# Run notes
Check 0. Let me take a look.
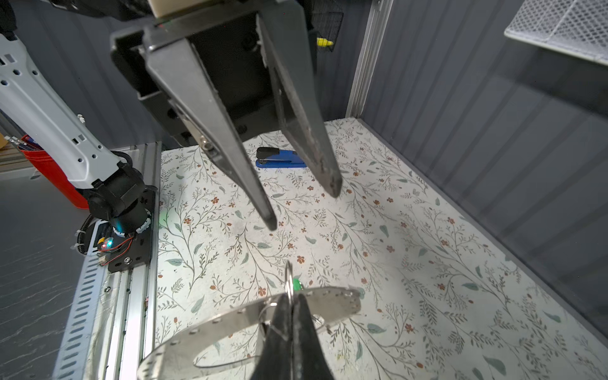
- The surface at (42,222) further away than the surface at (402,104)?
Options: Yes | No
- No
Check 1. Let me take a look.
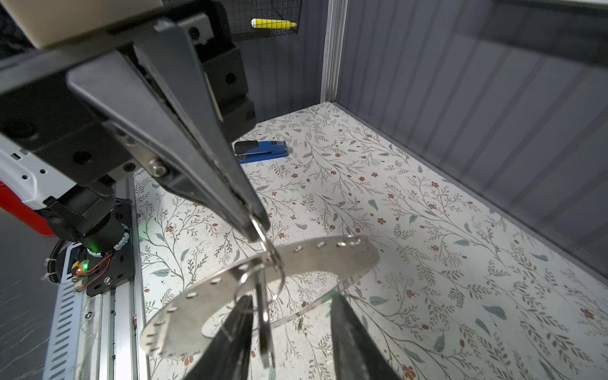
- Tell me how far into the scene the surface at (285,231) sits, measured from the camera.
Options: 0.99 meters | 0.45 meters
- 0.45 meters
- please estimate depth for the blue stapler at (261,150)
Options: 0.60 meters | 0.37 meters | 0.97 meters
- 0.60 meters
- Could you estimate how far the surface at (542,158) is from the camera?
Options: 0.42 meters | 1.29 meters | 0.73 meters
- 0.42 meters
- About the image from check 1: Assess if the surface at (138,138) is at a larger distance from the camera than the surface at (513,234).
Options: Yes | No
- No
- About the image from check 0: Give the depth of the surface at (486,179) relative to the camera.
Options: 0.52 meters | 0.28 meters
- 0.52 meters
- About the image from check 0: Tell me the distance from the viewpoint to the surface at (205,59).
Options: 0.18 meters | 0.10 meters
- 0.10 meters
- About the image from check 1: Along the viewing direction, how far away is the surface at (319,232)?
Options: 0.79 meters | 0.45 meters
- 0.45 meters
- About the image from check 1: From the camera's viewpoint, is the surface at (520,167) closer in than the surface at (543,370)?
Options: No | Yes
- No
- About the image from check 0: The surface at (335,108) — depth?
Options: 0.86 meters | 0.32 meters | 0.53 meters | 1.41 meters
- 0.86 meters
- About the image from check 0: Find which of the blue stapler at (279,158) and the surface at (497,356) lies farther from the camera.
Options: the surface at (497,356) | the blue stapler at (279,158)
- the blue stapler at (279,158)
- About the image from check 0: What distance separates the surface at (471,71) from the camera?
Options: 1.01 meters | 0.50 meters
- 0.50 meters
